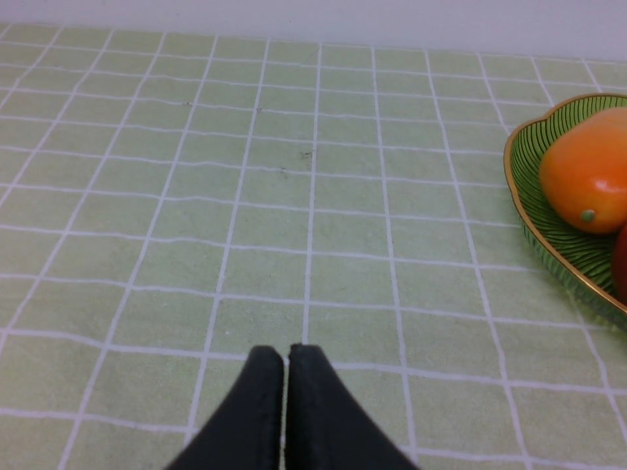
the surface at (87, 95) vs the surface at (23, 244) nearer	the surface at (23, 244)
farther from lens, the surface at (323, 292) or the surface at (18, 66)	the surface at (18, 66)
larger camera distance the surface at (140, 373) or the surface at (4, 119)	the surface at (4, 119)
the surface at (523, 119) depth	47cm
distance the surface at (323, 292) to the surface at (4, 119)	28cm
